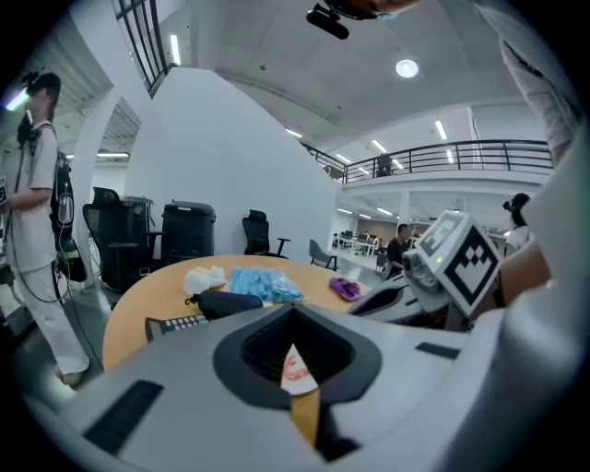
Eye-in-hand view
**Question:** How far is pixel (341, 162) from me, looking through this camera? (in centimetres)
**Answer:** 471.9 cm

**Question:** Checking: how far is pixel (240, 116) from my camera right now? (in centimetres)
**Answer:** 175.8 cm

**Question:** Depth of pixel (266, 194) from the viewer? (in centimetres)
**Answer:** 228.5 cm

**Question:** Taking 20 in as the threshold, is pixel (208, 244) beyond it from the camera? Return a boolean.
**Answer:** true

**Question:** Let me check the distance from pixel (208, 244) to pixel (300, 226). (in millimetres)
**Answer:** 1808 mm

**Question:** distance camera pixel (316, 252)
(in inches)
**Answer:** 80.5 in

